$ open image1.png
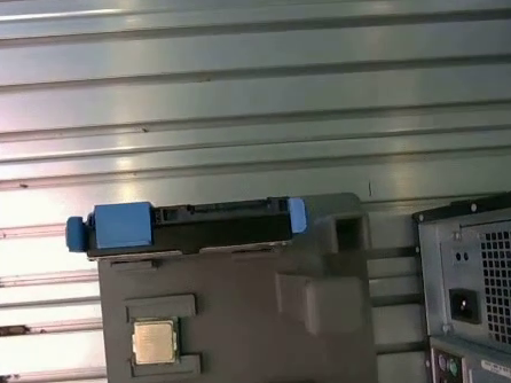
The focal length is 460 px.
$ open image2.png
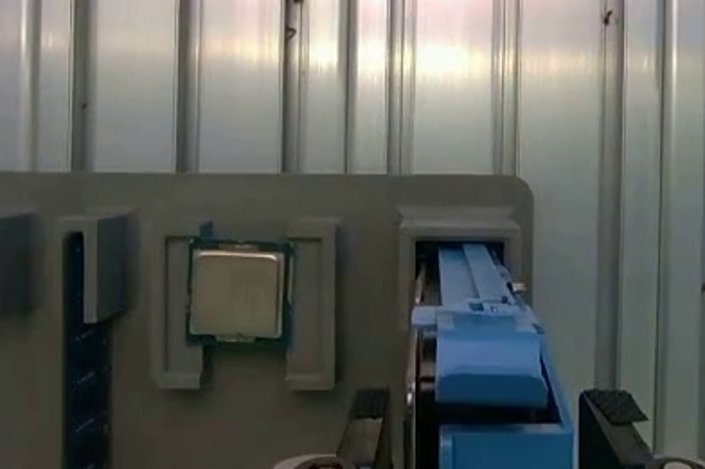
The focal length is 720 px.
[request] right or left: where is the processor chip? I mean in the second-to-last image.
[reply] Left
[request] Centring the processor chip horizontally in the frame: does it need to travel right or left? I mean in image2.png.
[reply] Right
